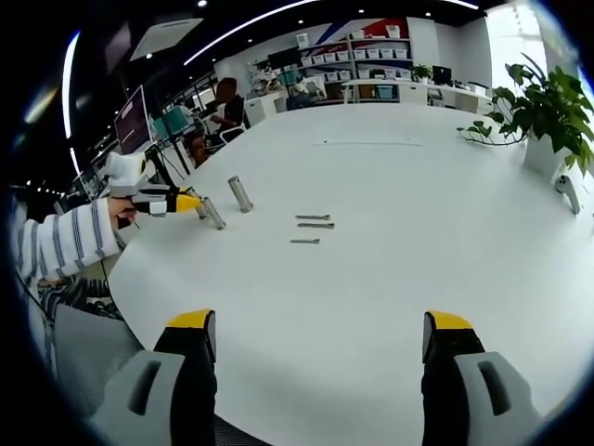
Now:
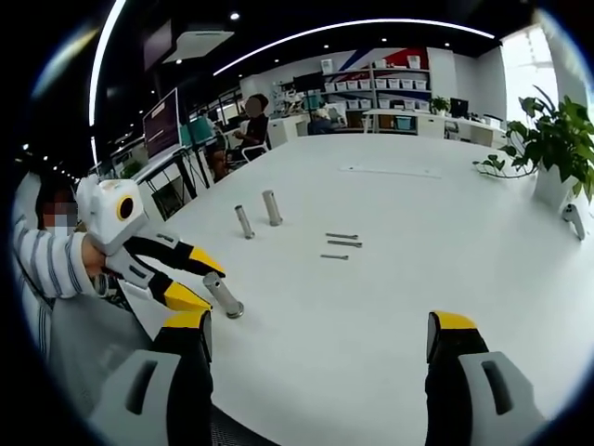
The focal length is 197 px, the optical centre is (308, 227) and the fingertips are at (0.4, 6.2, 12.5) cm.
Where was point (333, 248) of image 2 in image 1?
[304, 232]
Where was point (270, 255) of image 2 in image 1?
[241, 245]
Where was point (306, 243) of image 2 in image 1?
[277, 229]
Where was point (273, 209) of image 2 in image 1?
[241, 195]
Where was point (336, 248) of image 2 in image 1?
[307, 231]
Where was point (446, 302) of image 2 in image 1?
[431, 285]
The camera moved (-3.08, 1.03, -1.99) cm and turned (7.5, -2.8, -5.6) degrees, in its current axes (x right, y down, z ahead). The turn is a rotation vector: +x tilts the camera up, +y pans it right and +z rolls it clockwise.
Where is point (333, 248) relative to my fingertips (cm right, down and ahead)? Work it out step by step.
Match in image 1: (304, 232)
Lens distortion: small
Without the rotation = (304, 232) rotated by (-7.5, 2.8, 5.6) degrees = (312, 258)
Shift in x = 312 - 333 = -21 px
Pixels from centre = 312 - 308 = 4 px
Depth = (focal length * move right - pixels from centre * move ahead) / shift = (197 * (-3.08) - 4 * (-1.99)) / (-21) = (-606.76 - (-7.96)) / (-21) = -598.8 / (-21) = 28.5 cm
Right of the camera = (x - centre x) * depth / focal length = (333 - 308) * 28.5 / 197 = 3.6 cm
Down from the camera = (y - centre y) * depth / focal length = (248 - 227) * 28.5 / 197 = 3.0 cm
Offset = (right, down, depth) - fingertips = (3.6, 3.0, 28.5) - (0.4, 6.2, 12.5) = (3.2, -3.2, 16.0) cm
Between the fingers? no
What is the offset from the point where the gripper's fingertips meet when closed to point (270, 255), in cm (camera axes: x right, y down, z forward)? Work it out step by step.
Match in image 1: (241, 245)
Lens distortion: too large to triangulate
Estimated depth ≈ 29.7 cm
Right of the camera ≈ -5.9 cm
Down from the camera ≈ 4.2 cm
Offset = (right, down, depth) - fingertips = (-5.9, 4.2, 29.7) - (0.4, 6.2, 12.5) = (-6.3, -2.0, 17.2) cm
Between the fingers? no
